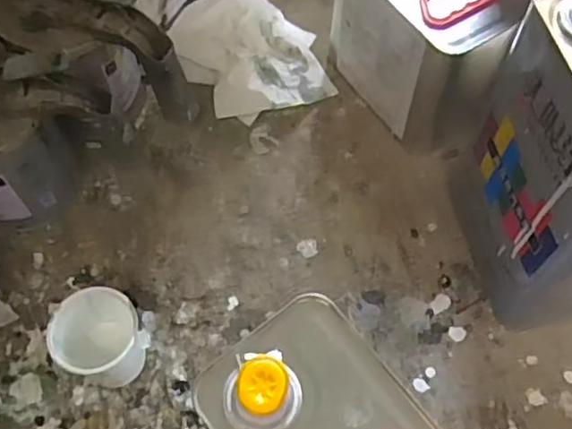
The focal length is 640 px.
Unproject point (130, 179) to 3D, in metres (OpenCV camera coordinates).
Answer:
(-0.159, -0.036, 0.657)

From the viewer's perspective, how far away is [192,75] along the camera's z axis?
0.715 metres

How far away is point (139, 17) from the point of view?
1.912 feet

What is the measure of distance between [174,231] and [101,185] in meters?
0.095

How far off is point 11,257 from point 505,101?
47.1cm

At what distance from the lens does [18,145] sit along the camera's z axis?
53.1cm

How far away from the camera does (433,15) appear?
0.569 meters

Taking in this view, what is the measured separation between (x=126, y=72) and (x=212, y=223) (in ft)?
0.592

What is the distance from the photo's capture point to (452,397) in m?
0.562

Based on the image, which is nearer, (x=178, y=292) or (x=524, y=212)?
(x=524, y=212)

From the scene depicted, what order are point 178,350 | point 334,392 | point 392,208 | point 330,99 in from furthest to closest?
point 330,99, point 392,208, point 178,350, point 334,392

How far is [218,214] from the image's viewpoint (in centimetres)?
64.0

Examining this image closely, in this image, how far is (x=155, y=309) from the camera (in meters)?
0.597

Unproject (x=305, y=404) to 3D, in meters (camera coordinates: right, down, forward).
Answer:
(0.012, 0.119, 0.406)

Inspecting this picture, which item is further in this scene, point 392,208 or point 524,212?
point 392,208

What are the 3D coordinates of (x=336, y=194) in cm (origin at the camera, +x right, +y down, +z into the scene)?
(5.1, -2.0, 65.2)

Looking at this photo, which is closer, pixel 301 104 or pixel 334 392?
pixel 334 392

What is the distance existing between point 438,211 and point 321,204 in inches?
4.64

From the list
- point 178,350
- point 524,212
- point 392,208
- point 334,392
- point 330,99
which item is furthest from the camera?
point 330,99

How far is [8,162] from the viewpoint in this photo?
54.9cm

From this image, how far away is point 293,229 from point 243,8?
0.866 ft

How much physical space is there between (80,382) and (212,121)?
11.71 inches

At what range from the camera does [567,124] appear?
16.38 inches
